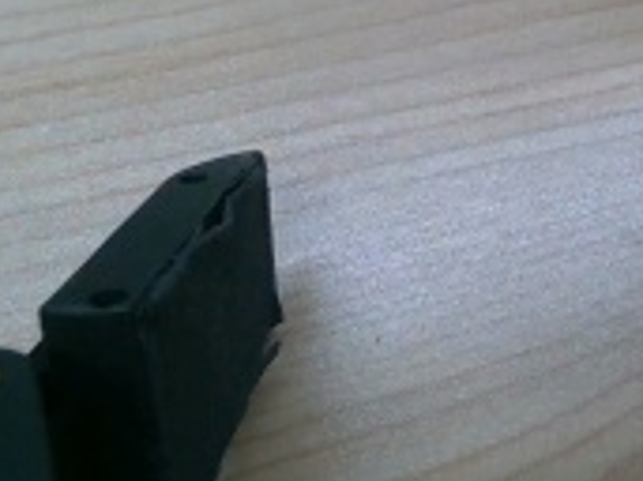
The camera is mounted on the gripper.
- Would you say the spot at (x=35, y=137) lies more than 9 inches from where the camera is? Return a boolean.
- False
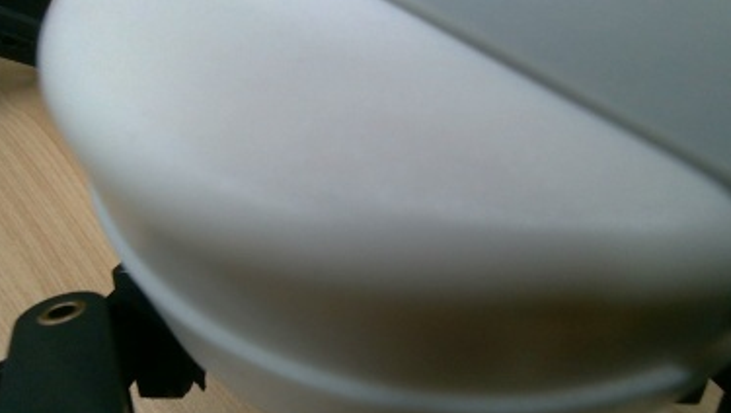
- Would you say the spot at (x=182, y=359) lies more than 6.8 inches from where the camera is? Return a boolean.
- False
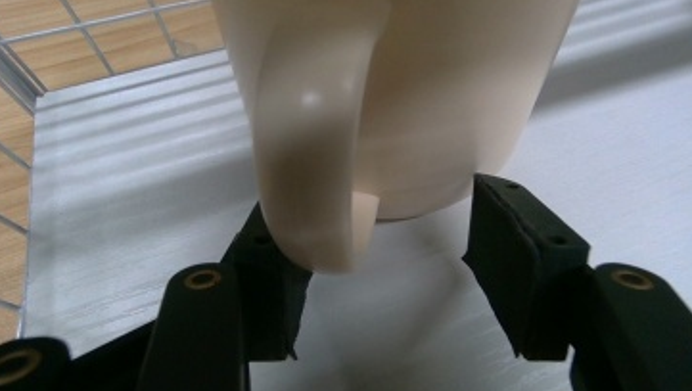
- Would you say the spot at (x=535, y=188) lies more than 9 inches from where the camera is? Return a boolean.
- False
